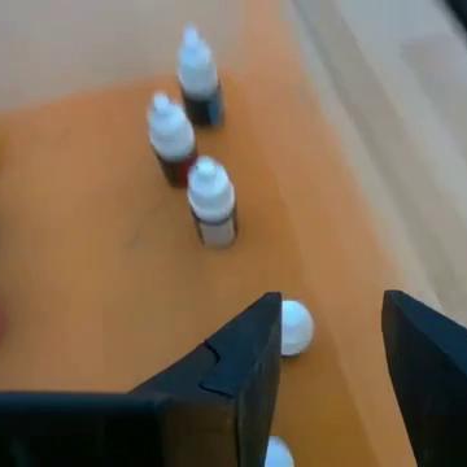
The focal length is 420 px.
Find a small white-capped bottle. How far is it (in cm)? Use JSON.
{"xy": [170, 129], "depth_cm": 16.5}
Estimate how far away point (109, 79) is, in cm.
22.3
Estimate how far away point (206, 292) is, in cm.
17.9
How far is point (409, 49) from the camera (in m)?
0.248
